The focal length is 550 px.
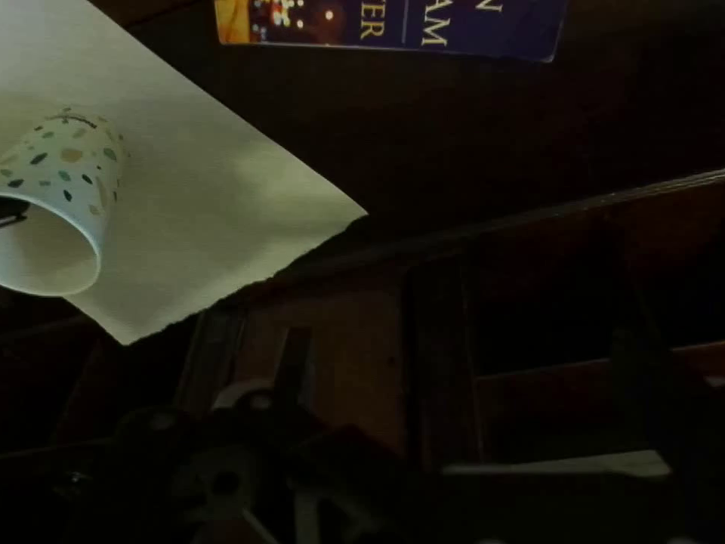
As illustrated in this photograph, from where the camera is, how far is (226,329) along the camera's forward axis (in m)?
0.494

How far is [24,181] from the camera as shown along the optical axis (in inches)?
12.17

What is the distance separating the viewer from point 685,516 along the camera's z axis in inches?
2.93

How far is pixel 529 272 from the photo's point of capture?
48.1cm

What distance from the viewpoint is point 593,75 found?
354 millimetres

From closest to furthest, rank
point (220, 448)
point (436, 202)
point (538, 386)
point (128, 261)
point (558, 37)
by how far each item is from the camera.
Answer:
point (220, 448) < point (558, 37) < point (538, 386) < point (436, 202) < point (128, 261)

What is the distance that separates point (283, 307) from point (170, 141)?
0.167 meters

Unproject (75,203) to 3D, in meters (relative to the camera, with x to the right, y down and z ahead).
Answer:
(-0.166, -0.039, 0.320)

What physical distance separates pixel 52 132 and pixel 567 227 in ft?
1.237

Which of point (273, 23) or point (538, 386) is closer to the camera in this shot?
point (273, 23)

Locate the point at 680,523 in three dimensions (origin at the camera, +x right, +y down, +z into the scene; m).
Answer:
(0.042, 0.033, 0.073)

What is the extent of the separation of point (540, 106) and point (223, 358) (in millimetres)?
315

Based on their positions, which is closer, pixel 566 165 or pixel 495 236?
pixel 566 165

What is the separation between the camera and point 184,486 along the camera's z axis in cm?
10.2

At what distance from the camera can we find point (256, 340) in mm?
471

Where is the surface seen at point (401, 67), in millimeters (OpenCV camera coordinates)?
(25, -132, 358)

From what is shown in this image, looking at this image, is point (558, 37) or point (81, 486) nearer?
point (558, 37)

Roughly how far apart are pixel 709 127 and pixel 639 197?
0.217 ft

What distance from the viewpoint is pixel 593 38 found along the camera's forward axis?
337 mm

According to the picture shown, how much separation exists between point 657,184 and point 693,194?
0.030 m

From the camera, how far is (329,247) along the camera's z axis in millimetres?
474

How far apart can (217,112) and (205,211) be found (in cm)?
9.3

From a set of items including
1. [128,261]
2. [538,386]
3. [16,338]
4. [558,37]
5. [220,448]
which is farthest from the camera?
[16,338]
